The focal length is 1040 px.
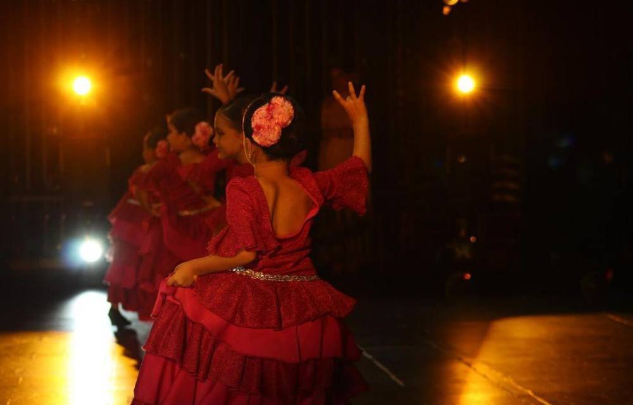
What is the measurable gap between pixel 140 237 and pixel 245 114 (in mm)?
4866

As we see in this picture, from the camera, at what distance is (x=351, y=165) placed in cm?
450

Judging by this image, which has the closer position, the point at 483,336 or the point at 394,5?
the point at 483,336

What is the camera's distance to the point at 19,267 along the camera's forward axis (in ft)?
43.4

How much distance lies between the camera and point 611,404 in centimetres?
587

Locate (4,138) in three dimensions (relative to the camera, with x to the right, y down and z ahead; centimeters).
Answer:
(-396, -81, 1316)

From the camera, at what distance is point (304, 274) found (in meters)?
4.25

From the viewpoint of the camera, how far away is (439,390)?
6.18m

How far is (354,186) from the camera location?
4488 millimetres

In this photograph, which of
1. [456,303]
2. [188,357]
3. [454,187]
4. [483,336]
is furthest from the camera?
[454,187]

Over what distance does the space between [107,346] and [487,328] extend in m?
3.11

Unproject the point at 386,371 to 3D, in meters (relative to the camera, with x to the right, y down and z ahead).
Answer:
(0.46, 1.10, 6.77)

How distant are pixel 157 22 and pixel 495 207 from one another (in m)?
4.69

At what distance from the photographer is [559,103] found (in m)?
11.8

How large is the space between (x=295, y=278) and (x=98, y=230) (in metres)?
9.34

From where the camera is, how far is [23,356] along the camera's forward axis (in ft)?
23.9

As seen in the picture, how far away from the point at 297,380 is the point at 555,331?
15.6ft

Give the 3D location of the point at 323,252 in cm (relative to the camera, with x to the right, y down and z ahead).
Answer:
(8, 58, 1188)

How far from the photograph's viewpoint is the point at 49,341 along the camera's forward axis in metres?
7.99

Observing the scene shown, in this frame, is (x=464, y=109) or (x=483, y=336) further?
(x=464, y=109)

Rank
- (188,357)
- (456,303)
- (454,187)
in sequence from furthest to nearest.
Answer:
1. (454,187)
2. (456,303)
3. (188,357)

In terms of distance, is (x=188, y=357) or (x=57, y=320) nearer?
(x=188, y=357)

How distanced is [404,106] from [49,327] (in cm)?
535
